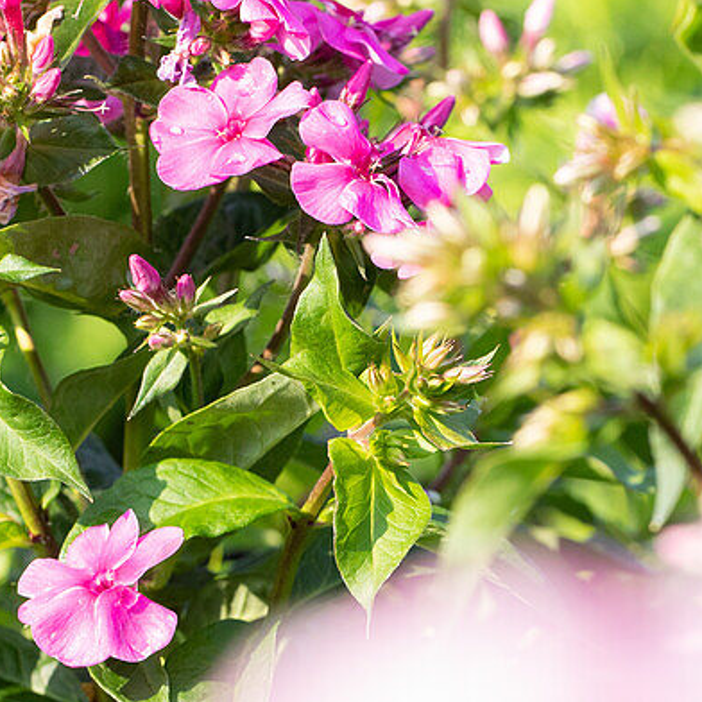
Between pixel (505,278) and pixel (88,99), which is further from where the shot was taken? Pixel (88,99).
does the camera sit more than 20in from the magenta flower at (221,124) No.
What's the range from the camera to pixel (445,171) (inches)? 16.0in.
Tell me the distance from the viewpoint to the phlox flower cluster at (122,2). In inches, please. 17.3in.
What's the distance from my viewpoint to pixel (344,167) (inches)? 15.7in.
